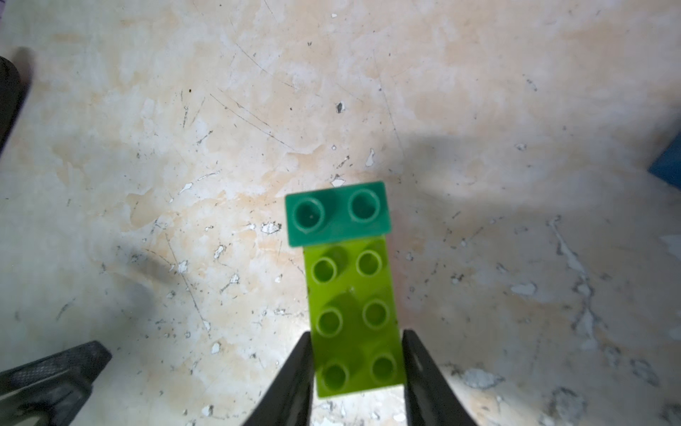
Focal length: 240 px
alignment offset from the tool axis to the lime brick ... Right by 0.0 inches and up by 0.8 inches.
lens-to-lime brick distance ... 3.3 inches.
